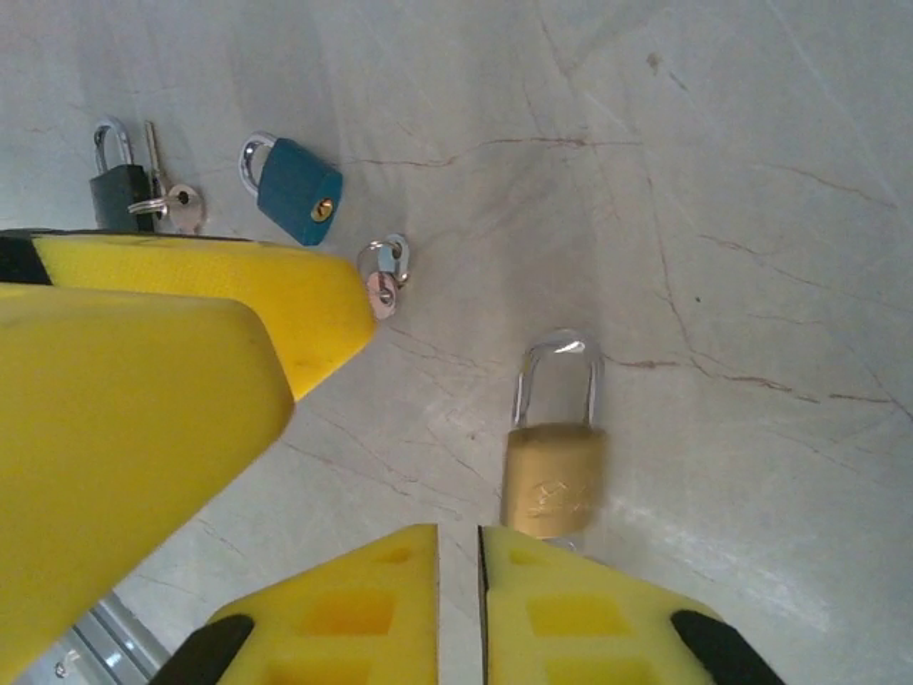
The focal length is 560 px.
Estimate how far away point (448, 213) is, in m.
0.15
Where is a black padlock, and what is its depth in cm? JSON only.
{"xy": [119, 186], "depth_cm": 22.1}
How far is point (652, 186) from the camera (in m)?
0.12
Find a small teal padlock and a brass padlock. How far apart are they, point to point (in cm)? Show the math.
Small teal padlock: pixel (300, 189), depth ≈ 16.7 cm
Brass padlock: pixel (557, 460), depth ≈ 13.5 cm
Difference in the image plane ≈ 10.2 cm
Depth difference = 16.7 - 13.5 = 3.2 cm
Distance = sqrt(difference in the image plane^2 + depth difference^2) = sqrt(10.2^2 + 3.2^2) = 10.7 cm
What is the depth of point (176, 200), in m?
0.21
